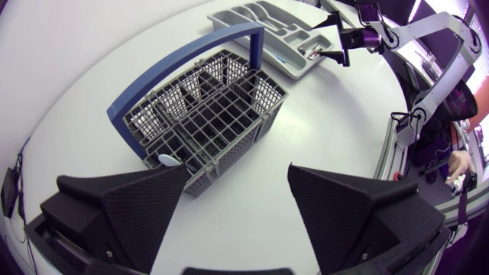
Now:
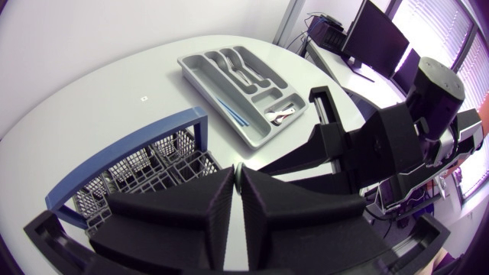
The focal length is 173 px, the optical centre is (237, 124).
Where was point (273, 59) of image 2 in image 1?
[293, 8]
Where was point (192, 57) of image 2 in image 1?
[221, 13]
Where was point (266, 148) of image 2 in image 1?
[305, 80]
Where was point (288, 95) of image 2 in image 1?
[314, 36]
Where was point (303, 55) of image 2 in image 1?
[319, 7]
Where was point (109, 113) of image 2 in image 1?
hidden
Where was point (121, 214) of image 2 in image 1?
on the gripper
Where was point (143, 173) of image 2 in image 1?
[205, 92]
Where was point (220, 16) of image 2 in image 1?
out of view
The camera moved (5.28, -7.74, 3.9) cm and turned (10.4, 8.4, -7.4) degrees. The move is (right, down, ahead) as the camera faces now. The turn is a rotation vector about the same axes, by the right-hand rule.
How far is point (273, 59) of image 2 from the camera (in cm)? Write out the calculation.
Same point in image 1: (293, 8)
Lens distortion: too large to triangulate
Depth ≈ 75.2 cm
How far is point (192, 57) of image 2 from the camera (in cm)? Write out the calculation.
Same point in image 1: (221, 13)
Lens distortion: too large to triangulate
Depth ≈ 51.4 cm
